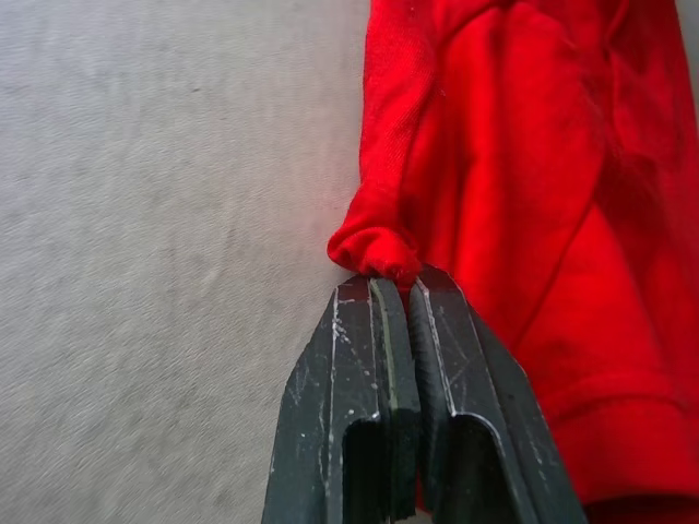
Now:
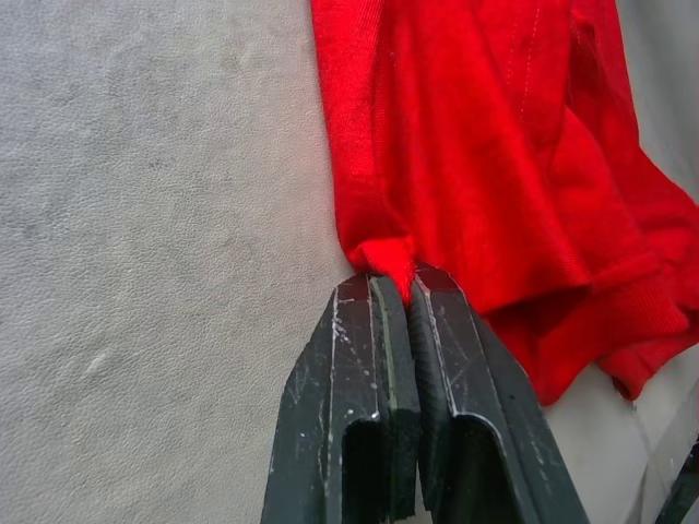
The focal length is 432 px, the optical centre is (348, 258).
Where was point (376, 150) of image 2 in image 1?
moved
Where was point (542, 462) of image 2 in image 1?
on the gripper
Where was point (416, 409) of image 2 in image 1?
on the gripper
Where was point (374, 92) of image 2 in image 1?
moved
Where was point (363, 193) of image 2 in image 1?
moved
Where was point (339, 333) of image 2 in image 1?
on the gripper
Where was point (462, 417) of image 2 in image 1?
on the gripper
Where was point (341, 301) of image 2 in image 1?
on the gripper
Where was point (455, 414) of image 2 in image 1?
on the gripper
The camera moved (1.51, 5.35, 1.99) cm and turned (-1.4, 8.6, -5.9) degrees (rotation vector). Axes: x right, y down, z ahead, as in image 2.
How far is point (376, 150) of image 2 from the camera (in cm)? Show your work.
In image 1: it moved, so can't triangulate
Estimated depth: about 10.4 cm
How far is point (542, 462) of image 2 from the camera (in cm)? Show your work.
In image 1: it moves with the camera, so can't triangulate
Estimated depth: about 5.4 cm
